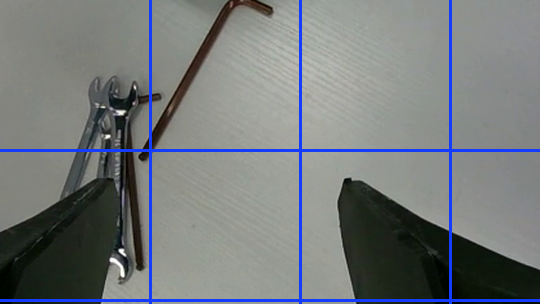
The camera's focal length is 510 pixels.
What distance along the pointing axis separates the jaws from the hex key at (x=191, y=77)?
7.4 in
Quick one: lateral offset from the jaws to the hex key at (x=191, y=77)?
1.0 in left
